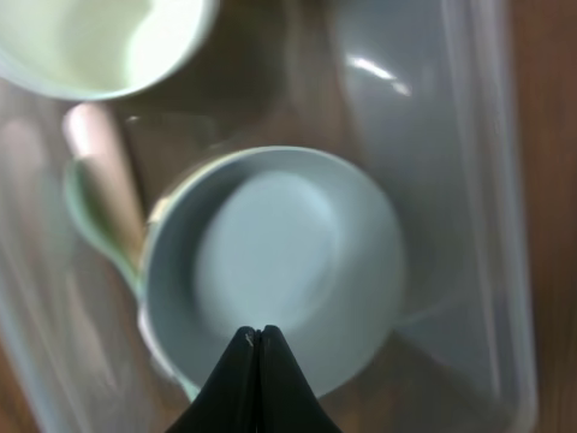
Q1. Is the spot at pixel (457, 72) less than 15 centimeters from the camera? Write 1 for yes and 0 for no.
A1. 0

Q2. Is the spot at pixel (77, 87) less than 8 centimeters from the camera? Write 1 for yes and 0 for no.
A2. 0

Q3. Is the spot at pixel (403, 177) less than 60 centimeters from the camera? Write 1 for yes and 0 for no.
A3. 1

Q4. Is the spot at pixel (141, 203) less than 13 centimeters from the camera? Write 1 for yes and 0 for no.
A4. 0

